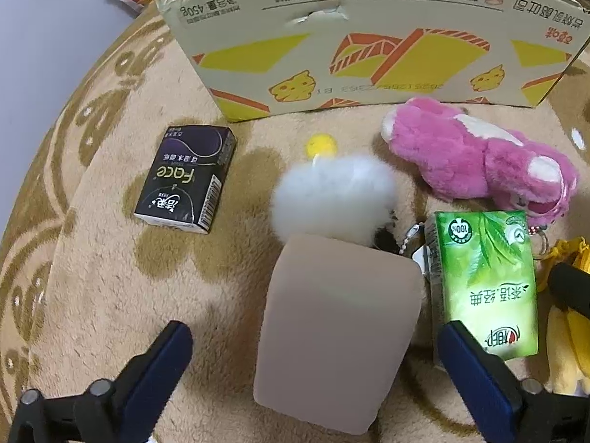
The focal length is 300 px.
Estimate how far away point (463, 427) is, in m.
0.123
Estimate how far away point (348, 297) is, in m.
0.089
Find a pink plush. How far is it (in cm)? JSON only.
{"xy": [477, 164], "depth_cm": 12.3}
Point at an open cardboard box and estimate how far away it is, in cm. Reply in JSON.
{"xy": [367, 43], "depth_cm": 12.6}
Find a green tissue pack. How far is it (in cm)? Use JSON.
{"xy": [487, 279], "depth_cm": 11.5}
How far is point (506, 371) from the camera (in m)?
0.069
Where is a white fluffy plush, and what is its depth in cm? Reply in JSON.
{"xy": [334, 199], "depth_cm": 11.8}
